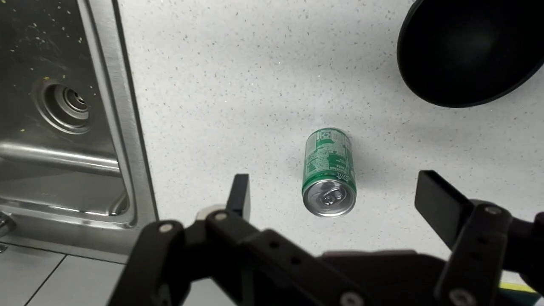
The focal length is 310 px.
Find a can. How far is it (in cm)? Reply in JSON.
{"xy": [329, 169], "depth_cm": 31.8}
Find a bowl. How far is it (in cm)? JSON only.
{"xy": [468, 51], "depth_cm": 30.5}
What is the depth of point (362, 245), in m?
0.51
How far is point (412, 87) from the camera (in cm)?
29.0
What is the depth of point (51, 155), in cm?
63.3
